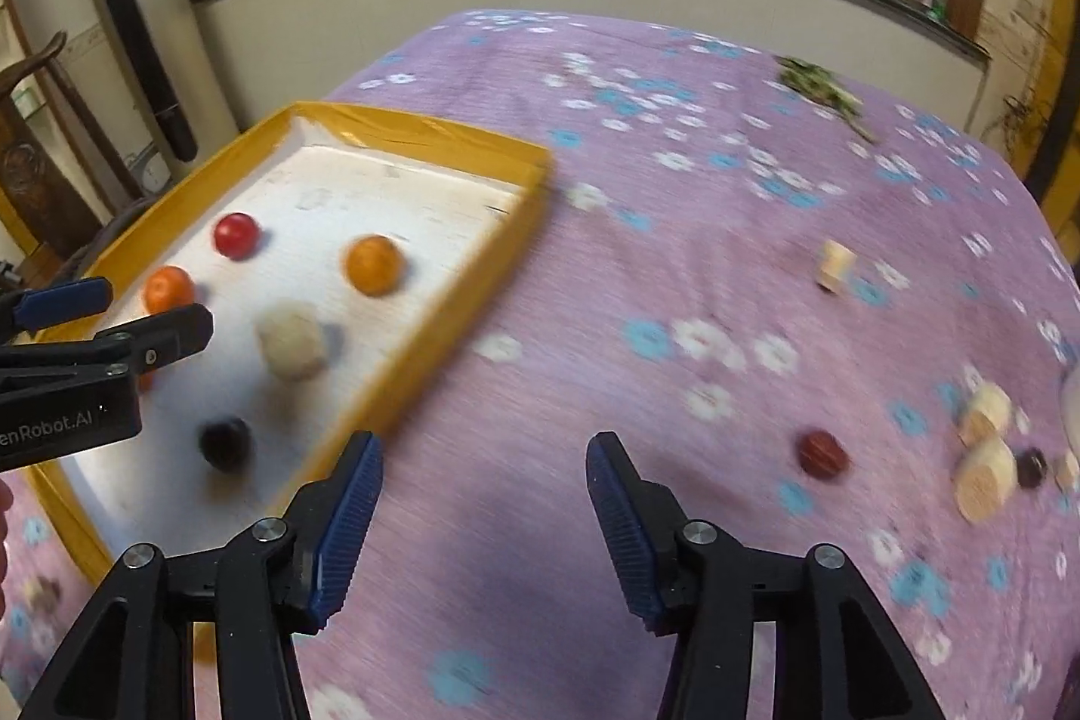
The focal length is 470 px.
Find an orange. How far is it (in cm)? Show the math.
Pixel: (375, 264)
Endpoints: (352, 243), (396, 287)
Size in pixels = sqrt((396 - 352)^2 + (287 - 243)^2) = 62 px
True size: about 3.3 cm
Distance from the camera = focal length * true size / size in pixels = 470 * 3.3 / 62 = 25.0 cm
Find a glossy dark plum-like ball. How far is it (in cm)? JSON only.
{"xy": [224, 442], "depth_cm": 18.0}
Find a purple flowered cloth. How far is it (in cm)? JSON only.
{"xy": [484, 660], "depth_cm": 13.6}
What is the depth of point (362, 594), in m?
0.155
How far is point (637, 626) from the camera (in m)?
0.137
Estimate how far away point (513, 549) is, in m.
0.162
